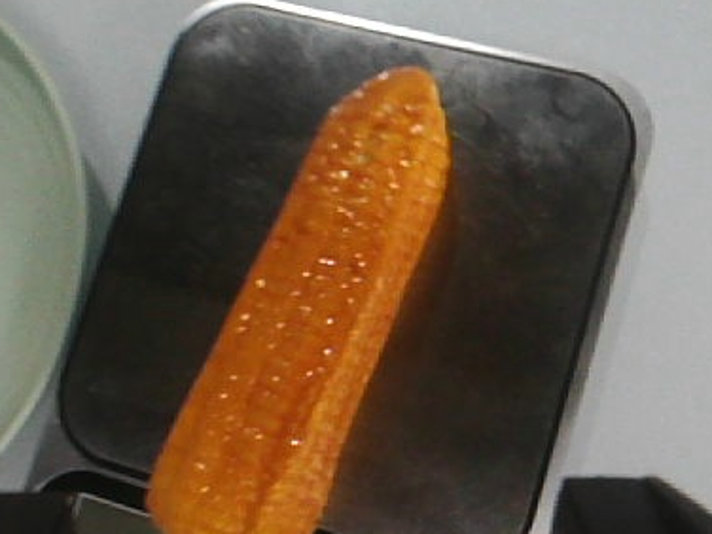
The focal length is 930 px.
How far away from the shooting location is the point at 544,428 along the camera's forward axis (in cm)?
24.9

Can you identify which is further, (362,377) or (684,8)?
(684,8)

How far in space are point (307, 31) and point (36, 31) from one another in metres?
0.11

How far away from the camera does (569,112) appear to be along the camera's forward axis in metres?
0.26

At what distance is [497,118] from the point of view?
0.27 meters

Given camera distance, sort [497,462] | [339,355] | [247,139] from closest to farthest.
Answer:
[339,355]
[497,462]
[247,139]

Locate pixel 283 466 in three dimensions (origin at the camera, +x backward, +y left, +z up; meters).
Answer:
(-0.213, 0.017, -0.046)

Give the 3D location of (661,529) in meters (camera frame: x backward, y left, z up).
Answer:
(-0.103, -0.033, -0.028)

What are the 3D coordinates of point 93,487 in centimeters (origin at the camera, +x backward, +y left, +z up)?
(-26.8, 7.7, -6.5)

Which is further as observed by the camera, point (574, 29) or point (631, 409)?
point (574, 29)

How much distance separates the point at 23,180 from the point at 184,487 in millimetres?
139

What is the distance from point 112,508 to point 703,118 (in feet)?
0.70

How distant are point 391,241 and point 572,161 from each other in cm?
6.6

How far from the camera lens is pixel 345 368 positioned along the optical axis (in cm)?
22.0

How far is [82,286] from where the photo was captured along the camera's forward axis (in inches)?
11.42

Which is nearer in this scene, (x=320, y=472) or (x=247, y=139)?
(x=320, y=472)

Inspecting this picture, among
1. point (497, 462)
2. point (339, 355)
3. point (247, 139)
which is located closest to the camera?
point (339, 355)

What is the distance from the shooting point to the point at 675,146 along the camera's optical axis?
299 mm

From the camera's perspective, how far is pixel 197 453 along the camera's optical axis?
215 mm

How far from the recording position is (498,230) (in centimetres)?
26.0

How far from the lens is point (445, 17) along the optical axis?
31.1 cm

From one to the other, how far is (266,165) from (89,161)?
7.9 cm

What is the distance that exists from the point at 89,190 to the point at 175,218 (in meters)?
0.06
